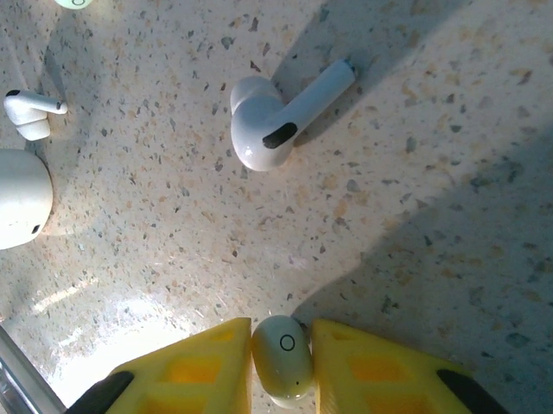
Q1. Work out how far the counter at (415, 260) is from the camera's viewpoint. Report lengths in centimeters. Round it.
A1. 7 centimetres

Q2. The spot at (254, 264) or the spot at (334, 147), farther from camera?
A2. the spot at (254, 264)

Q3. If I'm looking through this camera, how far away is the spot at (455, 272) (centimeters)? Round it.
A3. 7 centimetres

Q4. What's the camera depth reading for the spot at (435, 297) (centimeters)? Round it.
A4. 7 centimetres

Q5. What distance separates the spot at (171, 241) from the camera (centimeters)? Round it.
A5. 12 centimetres

